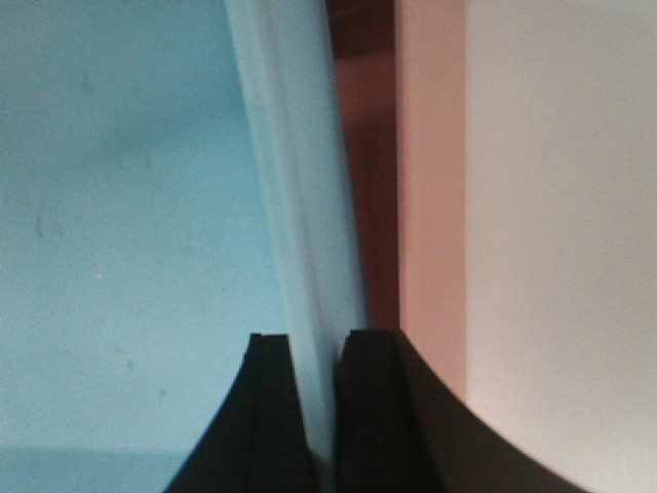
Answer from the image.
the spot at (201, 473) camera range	6.8 cm.
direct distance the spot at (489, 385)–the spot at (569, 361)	3.7 cm.
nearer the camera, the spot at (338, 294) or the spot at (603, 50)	The spot at (338, 294).
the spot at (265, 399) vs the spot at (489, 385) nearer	The spot at (265, 399).
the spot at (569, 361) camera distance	22.0 cm.
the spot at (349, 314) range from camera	15.3 cm.
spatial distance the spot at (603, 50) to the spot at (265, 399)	19.7 cm.
